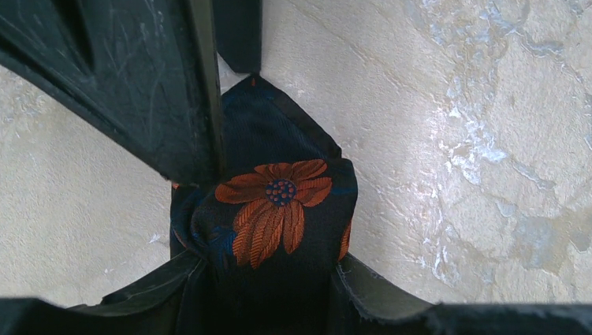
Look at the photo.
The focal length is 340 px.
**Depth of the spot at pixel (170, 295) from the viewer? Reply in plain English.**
Roughly 7.1cm.

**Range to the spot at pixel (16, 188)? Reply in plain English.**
That's 16.3cm.

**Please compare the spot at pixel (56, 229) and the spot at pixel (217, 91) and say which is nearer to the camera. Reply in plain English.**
The spot at pixel (217, 91) is in front.

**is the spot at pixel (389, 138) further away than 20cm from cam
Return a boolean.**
false

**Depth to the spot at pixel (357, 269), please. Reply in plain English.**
It's 9.9cm away.

